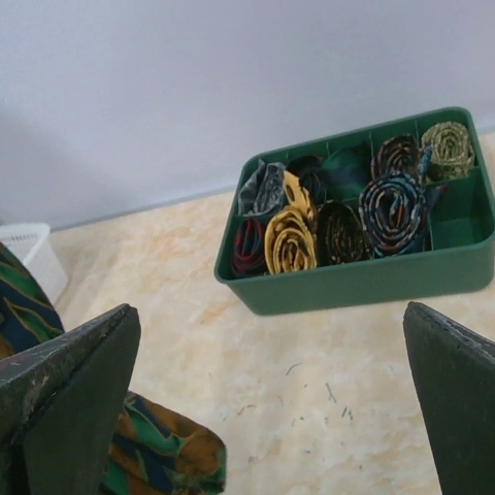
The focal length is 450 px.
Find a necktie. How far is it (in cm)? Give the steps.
Location: (341, 242)
Endpoints: (316, 235), (362, 229)
Apparent span = √((362 − 316)² + (235 − 229)²) = 46 px
True span ≈ 5.0 cm
Depth = focal length × true span ÷ apparent span = 450 × 5.0 ÷ 46 = 48.9 cm
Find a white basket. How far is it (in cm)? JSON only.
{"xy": [23, 237], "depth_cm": 74.2}
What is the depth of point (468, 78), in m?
0.61
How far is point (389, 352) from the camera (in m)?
0.46
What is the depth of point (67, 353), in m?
0.10
